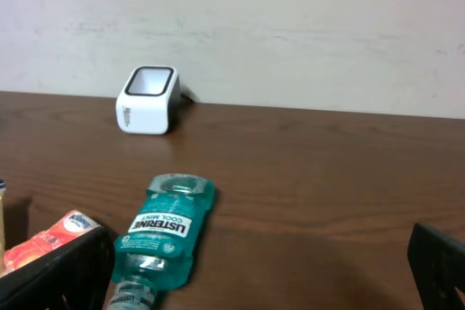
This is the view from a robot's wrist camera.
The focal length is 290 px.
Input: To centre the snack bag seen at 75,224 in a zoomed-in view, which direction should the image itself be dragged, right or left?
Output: right
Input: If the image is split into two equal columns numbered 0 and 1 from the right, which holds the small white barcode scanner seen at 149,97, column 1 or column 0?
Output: column 1
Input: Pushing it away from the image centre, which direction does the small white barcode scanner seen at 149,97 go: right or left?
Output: left
